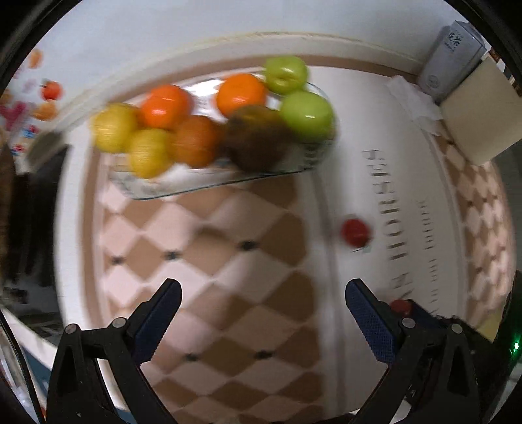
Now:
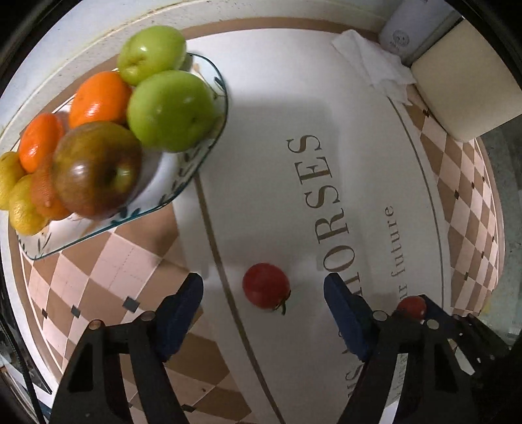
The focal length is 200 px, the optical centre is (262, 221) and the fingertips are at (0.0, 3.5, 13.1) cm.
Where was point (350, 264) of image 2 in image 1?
[400, 233]
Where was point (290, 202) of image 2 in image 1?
[365, 188]
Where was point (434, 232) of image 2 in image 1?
[452, 226]
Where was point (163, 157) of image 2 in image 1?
[291, 144]
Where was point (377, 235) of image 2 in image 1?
[415, 218]
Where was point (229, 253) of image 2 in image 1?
[331, 212]
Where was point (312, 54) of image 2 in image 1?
[374, 92]
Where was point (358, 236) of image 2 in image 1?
[404, 216]
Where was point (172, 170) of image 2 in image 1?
[298, 152]
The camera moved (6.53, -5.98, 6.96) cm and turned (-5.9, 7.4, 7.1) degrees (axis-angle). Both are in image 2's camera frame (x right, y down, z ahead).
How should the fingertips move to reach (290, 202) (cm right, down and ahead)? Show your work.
In image 1: (365, 188)
Lens distortion: too large to triangulate
Depth: about 14.5 cm
Right of the camera = (x - centre x) * depth / focal length = (290 - 262) * 14.5 / 200 = 2.0 cm
Down from the camera = (y - centre y) * depth / focal length = (202 - 221) * 14.5 / 200 = -1.4 cm
Offset = (right, down, depth) - fingertips = (2.0, -1.4, 14.5) - (0.0, 3.5, 13.1) = (2.0, -4.9, 1.4) cm
Between the fingers? no
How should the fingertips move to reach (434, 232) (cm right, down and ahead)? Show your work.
In image 1: (452, 226)
Lens distortion: too large to triangulate
Depth: about 16.1 cm
Right of the camera: about 19.1 cm
Down from the camera: about 1.2 cm
Offset = (right, down, depth) - fingertips = (19.1, 1.2, 16.1) - (0.0, 3.5, 13.1) = (19.1, -2.3, 3.0) cm
Between the fingers? no
